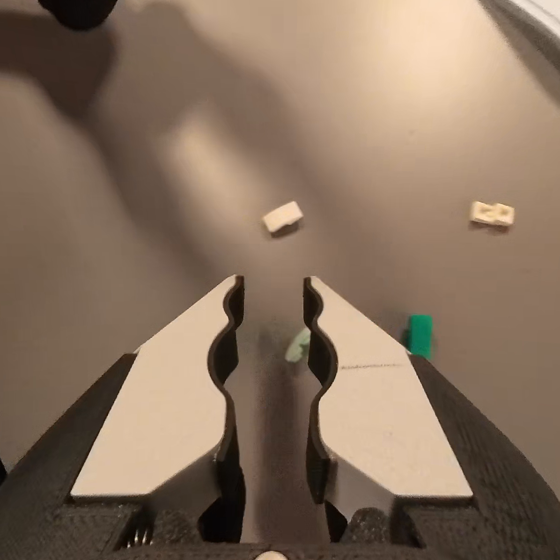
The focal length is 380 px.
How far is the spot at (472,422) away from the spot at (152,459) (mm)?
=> 64 mm
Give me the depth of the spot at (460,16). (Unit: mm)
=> 210 mm
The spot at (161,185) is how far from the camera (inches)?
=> 7.6 in
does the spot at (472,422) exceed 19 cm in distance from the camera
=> no
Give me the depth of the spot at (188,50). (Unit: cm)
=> 21.6 cm
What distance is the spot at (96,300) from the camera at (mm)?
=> 177 mm
